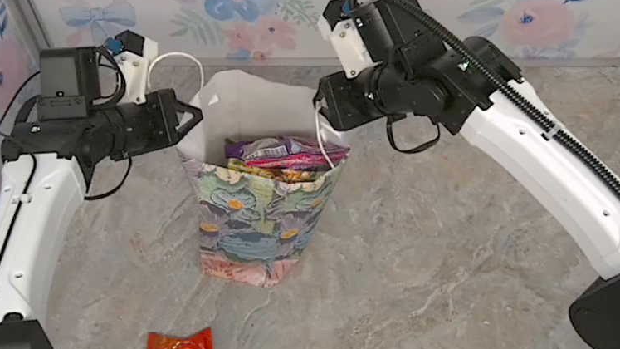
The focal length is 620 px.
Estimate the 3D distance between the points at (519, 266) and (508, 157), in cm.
47.3
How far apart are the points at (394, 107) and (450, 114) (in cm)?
9.3
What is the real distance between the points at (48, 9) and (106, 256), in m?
0.50
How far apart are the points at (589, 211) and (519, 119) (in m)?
0.10
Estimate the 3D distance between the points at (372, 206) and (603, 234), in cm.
54.4
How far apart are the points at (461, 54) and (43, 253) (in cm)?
39.0
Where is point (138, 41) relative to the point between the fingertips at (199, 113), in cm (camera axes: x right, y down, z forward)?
-6.3, -8.6, -7.0
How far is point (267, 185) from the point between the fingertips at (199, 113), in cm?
14.8
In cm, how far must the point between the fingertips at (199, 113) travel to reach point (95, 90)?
17.7
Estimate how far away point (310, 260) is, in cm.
96.6
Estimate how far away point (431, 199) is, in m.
1.03
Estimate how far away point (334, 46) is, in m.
0.72
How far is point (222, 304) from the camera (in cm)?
92.1
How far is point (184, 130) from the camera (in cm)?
78.5
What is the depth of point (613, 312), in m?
0.51
